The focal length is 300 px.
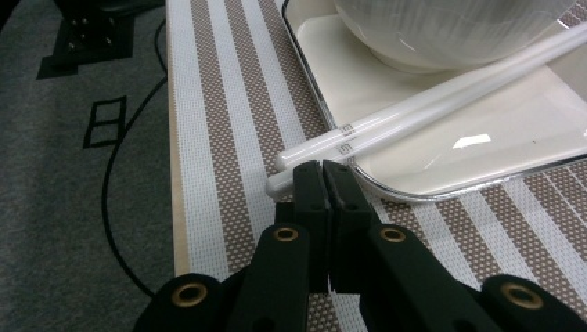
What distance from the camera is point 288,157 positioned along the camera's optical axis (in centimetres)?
10.7

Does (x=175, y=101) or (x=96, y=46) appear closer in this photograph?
(x=175, y=101)

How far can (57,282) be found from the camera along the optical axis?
0.75 metres

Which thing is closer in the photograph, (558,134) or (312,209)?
(312,209)

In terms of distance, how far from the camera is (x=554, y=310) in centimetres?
5.0

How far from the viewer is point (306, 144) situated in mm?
111

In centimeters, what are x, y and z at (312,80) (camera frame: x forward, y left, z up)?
(14.0, -0.9, 4.0)

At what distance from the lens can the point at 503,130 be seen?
15.0 cm

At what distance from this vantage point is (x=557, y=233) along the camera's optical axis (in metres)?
0.12

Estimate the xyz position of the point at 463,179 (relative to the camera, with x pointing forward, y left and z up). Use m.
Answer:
(0.134, -0.076, -0.006)

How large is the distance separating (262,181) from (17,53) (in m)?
1.61

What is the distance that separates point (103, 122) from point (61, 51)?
0.45 metres

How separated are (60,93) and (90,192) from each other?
1.565ft

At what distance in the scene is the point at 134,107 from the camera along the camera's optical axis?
1046mm

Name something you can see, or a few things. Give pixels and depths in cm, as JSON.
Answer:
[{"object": "plate", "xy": [483, 159], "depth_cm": 14.0}]

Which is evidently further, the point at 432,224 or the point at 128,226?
the point at 128,226

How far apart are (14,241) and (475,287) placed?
1.09 meters

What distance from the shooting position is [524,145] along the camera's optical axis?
0.14 meters
